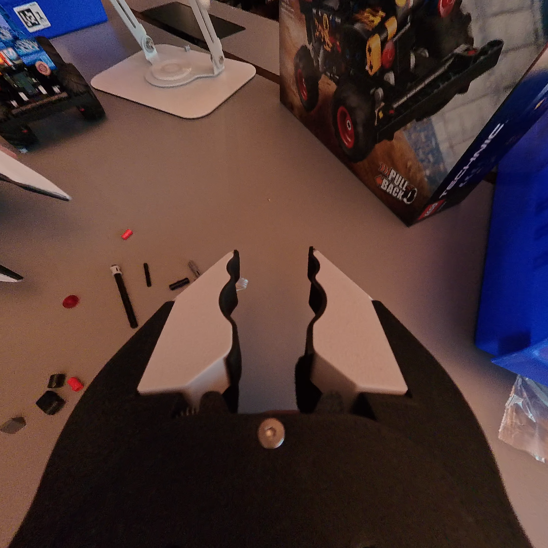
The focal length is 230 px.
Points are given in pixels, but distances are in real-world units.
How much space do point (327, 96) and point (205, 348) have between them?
0.278 meters

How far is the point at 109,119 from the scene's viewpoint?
12.48 inches

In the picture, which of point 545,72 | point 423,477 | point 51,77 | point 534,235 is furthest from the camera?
point 51,77

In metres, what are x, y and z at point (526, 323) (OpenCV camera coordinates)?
(0.138, 0.027, 0.126)

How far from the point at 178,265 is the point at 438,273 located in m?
0.227

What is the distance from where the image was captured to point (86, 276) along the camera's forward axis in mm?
203

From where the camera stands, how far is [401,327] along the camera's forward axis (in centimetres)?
8.1

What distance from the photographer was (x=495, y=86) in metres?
0.125

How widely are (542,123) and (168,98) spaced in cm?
42.2

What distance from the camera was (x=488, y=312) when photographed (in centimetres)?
16.5

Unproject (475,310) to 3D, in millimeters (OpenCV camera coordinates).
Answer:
(158, 29, 180)

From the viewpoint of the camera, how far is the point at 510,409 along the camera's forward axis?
0.466 ft

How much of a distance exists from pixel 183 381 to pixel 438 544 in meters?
0.059

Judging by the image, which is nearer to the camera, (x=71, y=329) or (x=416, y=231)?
(x=71, y=329)

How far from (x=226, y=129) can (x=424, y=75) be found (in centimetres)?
22.8

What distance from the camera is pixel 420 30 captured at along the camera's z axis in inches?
5.68

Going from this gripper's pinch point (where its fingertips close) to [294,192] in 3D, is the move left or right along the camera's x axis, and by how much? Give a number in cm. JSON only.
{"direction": "right", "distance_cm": 2.1}

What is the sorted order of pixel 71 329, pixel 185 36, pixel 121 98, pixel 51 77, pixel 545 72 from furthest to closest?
pixel 185 36, pixel 121 98, pixel 51 77, pixel 71 329, pixel 545 72

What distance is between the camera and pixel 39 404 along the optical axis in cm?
15.0

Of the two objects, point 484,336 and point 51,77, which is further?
point 51,77

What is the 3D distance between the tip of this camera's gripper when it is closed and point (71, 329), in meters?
0.172

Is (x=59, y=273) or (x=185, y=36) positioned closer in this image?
(x=59, y=273)

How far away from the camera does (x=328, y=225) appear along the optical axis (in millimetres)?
223

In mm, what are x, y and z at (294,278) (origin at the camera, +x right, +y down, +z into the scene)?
(18, 4, 198)

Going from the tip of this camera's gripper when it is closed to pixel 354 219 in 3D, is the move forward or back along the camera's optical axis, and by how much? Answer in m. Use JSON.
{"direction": "forward", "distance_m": 0.074}

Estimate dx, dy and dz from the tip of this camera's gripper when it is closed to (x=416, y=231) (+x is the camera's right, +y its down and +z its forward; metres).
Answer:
(0.134, -0.025, 0.065)

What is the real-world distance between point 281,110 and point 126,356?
35.9 cm
